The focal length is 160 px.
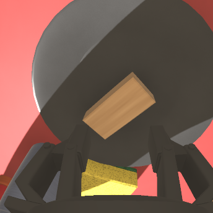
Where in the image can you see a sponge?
(107, 179)

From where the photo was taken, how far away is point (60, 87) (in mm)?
154

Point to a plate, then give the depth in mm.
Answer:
[118, 49], 137 mm

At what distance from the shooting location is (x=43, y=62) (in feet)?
0.443

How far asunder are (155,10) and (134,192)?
25.9 cm

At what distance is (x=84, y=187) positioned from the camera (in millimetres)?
193

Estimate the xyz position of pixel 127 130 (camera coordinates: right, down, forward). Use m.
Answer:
(0.024, 0.026, 0.176)

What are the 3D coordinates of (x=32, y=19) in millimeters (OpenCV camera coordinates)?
(-76, -86, 134)

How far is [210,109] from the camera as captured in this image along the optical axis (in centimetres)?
13.5

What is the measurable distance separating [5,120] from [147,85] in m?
0.194

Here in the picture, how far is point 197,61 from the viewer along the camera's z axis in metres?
0.123

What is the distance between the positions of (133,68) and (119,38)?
0.030 meters

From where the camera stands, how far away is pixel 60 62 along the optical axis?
0.463ft

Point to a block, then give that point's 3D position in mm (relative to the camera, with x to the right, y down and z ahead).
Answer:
[119, 106], at (11, 0, 141)

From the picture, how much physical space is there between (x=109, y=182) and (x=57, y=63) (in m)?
0.147

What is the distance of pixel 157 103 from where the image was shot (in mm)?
156

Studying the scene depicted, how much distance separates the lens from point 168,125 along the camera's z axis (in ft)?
0.535
